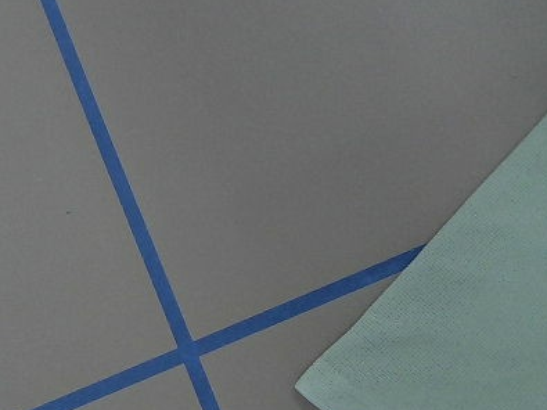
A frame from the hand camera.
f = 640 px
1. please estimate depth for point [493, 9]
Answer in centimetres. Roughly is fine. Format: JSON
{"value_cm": 44}
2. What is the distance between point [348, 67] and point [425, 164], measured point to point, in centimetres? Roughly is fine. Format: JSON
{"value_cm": 8}
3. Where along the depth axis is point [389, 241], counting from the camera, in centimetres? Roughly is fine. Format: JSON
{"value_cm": 41}
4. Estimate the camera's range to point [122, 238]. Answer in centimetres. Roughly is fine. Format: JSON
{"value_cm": 40}
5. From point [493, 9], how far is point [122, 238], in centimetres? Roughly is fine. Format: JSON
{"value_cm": 28}
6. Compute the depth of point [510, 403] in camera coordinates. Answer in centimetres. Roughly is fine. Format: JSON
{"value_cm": 39}
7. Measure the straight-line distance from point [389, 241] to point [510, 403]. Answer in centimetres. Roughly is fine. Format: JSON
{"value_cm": 12}
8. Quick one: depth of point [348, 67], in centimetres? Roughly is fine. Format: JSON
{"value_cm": 43}
